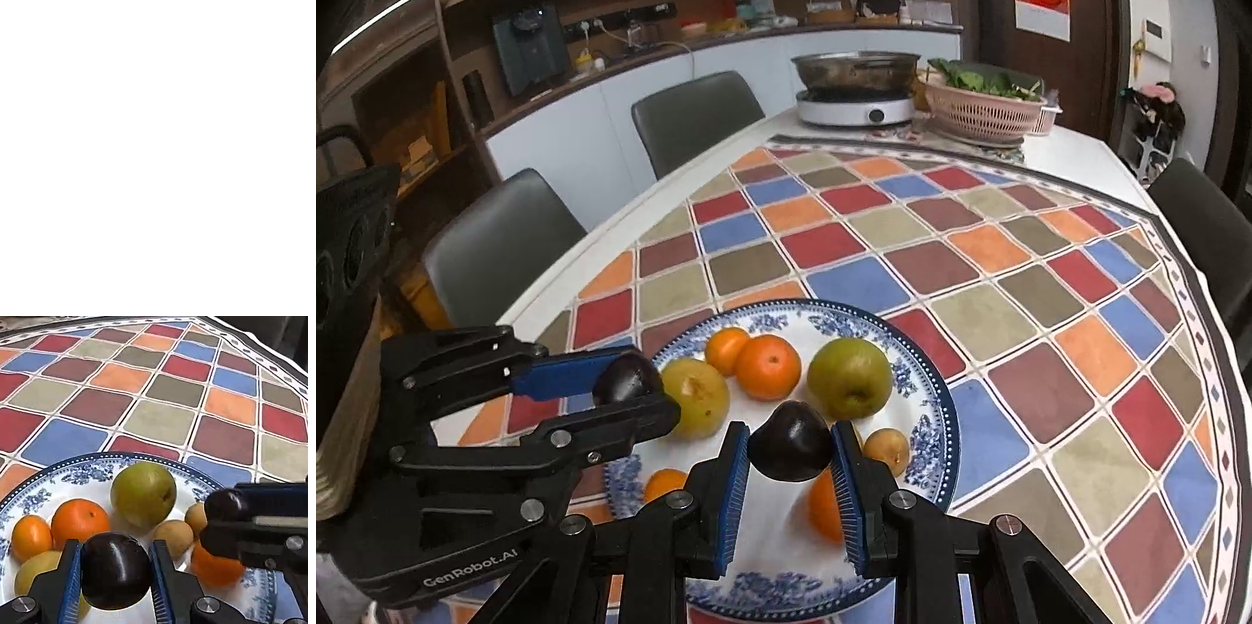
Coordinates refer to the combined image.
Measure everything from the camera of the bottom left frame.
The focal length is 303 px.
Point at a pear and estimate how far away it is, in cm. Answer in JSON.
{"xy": [143, 493], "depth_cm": 20.6}
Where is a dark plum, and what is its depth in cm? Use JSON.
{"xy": [115, 571], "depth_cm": 10.0}
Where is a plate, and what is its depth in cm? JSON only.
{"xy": [0, 540], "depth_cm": 21.0}
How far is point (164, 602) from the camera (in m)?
0.084
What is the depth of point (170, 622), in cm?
7.5
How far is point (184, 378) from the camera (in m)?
0.408
